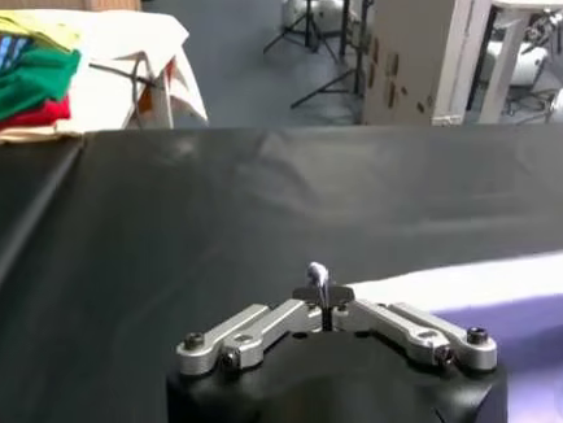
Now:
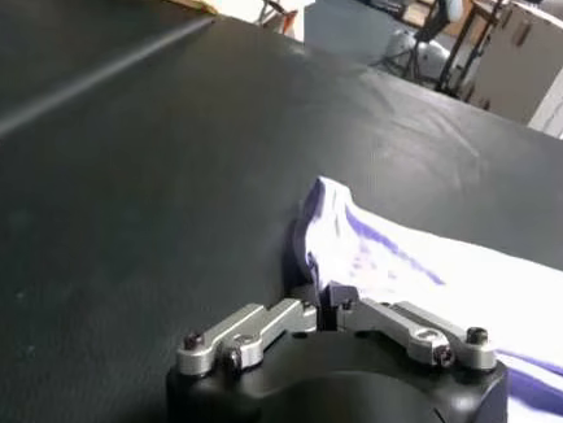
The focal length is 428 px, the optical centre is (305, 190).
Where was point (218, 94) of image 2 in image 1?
[110, 282]
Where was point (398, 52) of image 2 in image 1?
[294, 19]
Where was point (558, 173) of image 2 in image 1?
[494, 181]
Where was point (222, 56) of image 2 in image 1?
[101, 209]
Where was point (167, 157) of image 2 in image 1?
out of view
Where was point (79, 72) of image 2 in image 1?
out of view
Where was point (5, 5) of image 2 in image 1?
out of view
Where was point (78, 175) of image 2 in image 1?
out of view
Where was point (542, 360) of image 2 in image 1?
out of view
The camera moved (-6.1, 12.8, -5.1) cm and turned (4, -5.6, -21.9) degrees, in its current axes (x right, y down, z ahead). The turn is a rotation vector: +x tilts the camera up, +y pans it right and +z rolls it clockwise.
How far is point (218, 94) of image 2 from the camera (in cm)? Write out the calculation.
In image 1: (110, 282)
Lens distortion: small
With the camera's turn undone = (110, 282) rotated by (-4, 5.6, 21.9) degrees = (131, 239)
Disparity in y = 239 − 94 = 145 px
Pixels from centre = 239 − 190 = 49 px
Depth = (focal length × move down − pixels from centre × move ahead) / disparity = (428 × 12.8 − 49 × (-5.1)) / 145 = (5478.4 − (-249.9)) / 145 = 5728.3 / 145 = 39.5 cm
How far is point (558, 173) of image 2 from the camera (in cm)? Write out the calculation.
In image 1: (494, 181)
Lens distortion: small
With the camera's turn undone = (494, 181) rotated by (-4, 5.6, 21.9) degrees = (530, 294)
Disparity in y = 294 − 173 = 121 px
Pixels from centre = 294 − 190 = 104 px
Depth = (focal length × move down − pixels from centre × move ahead) / disparity = (428 × 12.8 − 104 × (-5.1)) / 121 = (5478.4 − (-530.4)) / 121 = 6008.8 / 121 = 49.7 cm
